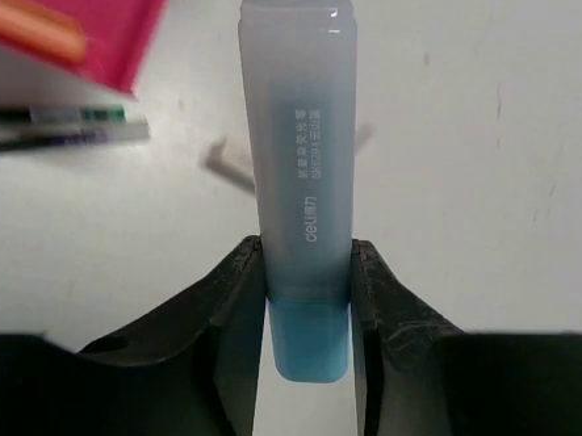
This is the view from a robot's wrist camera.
distance the surface at (154, 342) and the surface at (107, 240)
Measure in centimetres.
31.5

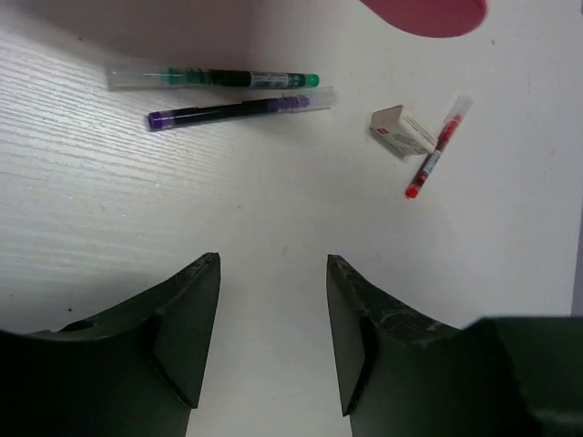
distance the surface at (480, 153) and the surface at (135, 122)
Measure in centimetres.
38.3

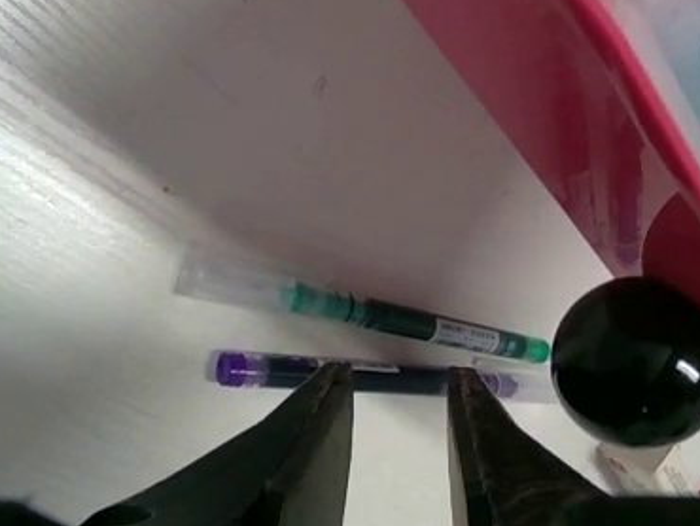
distance the surface at (379, 67) and the surface at (199, 347)
Measure in centimetres.
9.6

